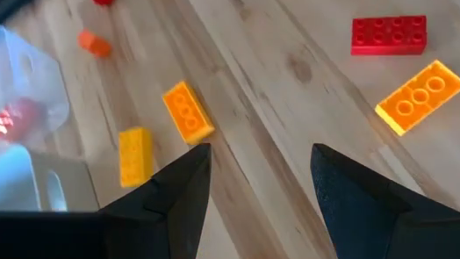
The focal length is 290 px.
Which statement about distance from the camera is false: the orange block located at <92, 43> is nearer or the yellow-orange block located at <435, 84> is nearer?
the orange block is nearer

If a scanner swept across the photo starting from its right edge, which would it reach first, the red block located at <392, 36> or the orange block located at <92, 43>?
the red block

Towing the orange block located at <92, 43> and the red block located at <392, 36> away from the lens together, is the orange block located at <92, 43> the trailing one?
no

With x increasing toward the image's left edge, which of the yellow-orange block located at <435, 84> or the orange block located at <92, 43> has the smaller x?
the yellow-orange block

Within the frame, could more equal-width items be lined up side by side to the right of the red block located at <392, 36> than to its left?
no

